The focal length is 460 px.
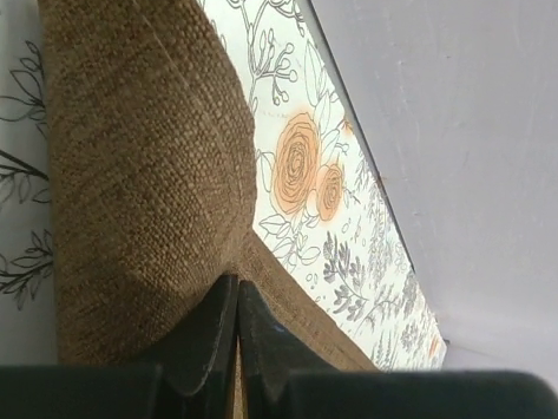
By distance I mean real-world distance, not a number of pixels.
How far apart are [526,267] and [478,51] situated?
0.882 ft

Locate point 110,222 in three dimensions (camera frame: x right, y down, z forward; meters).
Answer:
(-0.032, 0.002, 0.086)

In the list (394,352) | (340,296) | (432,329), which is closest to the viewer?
(340,296)

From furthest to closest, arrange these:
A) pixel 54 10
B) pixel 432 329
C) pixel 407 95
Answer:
pixel 432 329 → pixel 407 95 → pixel 54 10

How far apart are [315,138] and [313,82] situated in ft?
0.076

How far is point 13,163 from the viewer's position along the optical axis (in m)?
0.081

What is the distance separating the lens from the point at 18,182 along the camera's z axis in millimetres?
82

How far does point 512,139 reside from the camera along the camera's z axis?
0.238m

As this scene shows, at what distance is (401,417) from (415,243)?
1.374 feet

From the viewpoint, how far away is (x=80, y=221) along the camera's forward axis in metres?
0.085

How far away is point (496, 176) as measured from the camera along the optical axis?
0.902 feet

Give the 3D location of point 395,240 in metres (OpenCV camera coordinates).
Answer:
(0.086, 0.023, 0.351)

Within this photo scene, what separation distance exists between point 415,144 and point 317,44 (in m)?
0.116

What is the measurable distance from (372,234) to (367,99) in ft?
0.287

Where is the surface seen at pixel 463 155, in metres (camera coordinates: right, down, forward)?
(0.102, -0.030, 0.266)

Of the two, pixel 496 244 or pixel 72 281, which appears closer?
pixel 72 281

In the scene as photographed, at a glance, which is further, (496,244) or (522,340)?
(522,340)

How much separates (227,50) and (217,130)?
4.3cm

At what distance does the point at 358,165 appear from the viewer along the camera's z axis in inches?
9.53

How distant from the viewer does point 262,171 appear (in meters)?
0.159

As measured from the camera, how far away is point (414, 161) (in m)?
0.292

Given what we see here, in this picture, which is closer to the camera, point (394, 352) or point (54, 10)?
point (54, 10)

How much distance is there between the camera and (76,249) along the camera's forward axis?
8.6 cm
